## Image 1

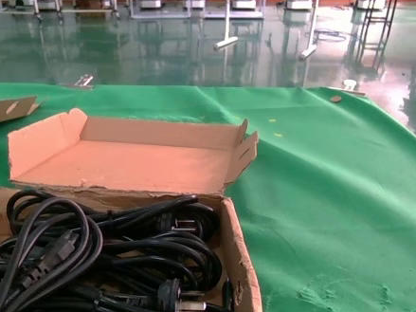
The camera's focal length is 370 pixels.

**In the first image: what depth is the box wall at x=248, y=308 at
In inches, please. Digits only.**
8.7

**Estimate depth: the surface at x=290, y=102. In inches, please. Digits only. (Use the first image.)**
26.8

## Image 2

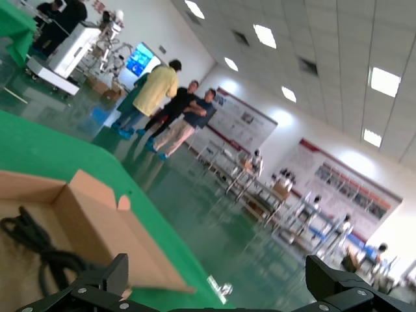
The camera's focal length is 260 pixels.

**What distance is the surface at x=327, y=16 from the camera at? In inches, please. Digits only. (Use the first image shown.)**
172.4

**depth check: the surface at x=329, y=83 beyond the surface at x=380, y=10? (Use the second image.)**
Yep

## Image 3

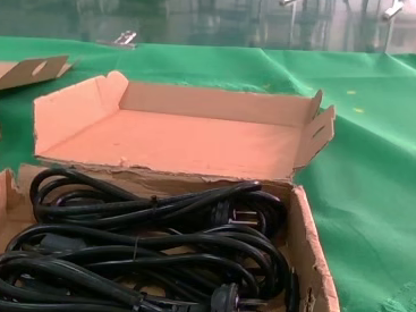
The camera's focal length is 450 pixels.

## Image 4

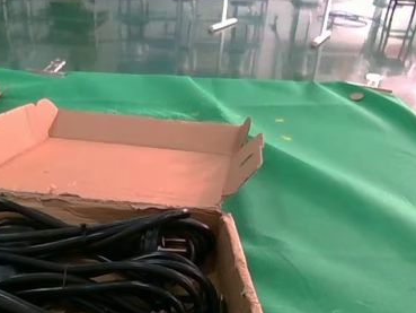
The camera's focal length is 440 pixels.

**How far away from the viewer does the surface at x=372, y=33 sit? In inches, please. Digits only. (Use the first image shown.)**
157.5

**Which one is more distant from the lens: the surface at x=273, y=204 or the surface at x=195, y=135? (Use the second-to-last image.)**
surface at x=195, y=135

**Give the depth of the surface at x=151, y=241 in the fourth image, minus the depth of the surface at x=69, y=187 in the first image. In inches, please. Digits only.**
-2.3

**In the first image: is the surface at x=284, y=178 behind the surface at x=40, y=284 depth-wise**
Yep

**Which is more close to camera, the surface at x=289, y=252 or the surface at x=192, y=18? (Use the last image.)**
surface at x=289, y=252

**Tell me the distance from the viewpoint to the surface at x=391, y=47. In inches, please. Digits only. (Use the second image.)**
108.1

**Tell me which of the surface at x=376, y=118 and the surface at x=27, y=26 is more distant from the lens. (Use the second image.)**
surface at x=376, y=118

